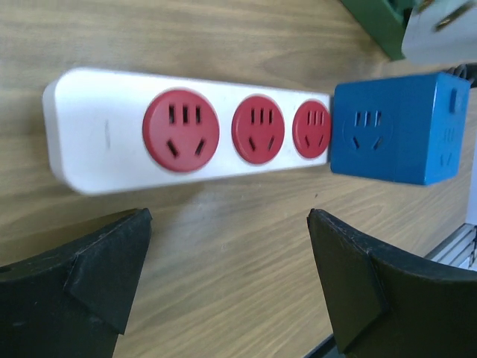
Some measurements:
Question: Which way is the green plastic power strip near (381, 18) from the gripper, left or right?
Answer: Hmm, right.

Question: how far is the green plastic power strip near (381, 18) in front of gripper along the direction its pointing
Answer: Approximately 170 mm.

